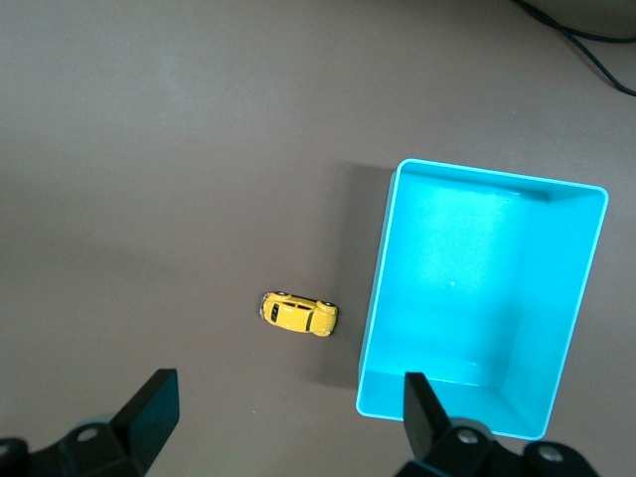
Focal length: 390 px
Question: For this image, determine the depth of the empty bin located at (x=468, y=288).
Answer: 55.3cm.

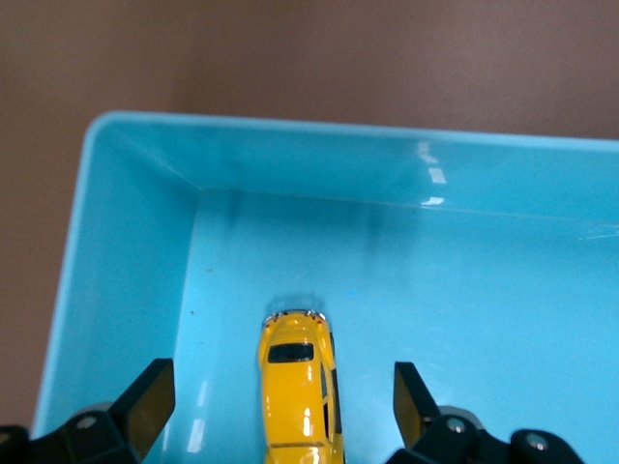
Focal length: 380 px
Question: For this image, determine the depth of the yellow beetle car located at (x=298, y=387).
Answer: 20.9cm.

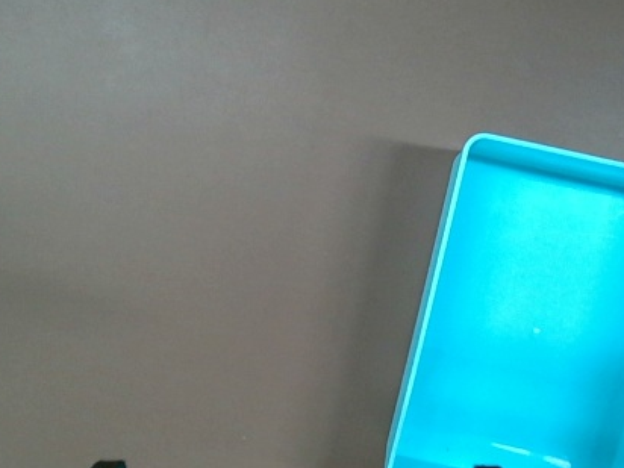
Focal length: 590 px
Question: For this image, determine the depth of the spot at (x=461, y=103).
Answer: 52.5cm.

